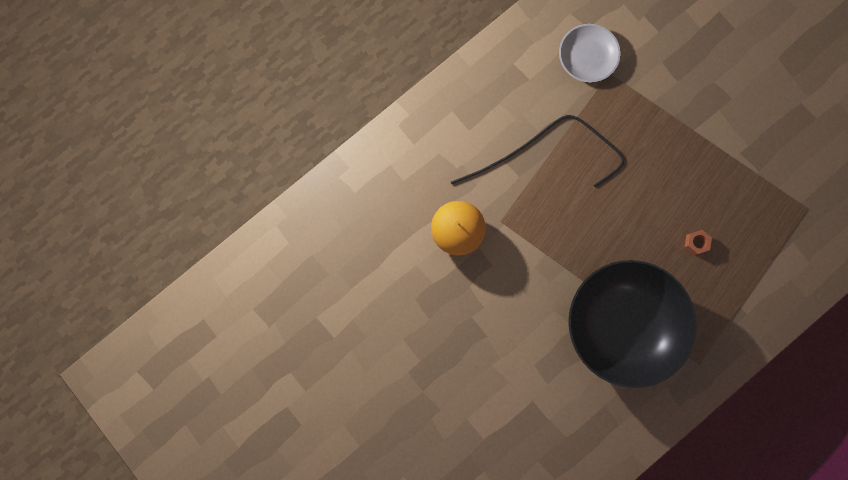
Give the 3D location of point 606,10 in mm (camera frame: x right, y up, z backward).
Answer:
(288, 362, -1094)

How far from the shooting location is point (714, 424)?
4.835 ft

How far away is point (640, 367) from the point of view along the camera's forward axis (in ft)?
3.29

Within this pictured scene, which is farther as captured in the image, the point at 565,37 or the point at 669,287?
the point at 565,37

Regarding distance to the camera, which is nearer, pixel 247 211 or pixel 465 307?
pixel 465 307

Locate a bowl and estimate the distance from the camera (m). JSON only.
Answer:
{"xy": [632, 324], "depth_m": 1.027}

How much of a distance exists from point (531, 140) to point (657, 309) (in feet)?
1.03

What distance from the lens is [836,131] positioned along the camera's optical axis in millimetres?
1059

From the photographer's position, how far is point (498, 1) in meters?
2.08

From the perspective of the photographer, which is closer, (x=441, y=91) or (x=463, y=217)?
(x=463, y=217)

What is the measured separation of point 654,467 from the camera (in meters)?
1.51

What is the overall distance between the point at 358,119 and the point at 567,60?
1.06 metres

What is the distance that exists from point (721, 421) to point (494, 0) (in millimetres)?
1332

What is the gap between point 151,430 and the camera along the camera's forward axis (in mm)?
1034

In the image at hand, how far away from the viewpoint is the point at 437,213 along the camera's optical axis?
100.7 centimetres

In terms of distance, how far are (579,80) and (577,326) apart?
374mm

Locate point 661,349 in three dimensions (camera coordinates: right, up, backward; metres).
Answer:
(0.345, -0.159, -1.008)

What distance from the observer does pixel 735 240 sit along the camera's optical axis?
1041 millimetres
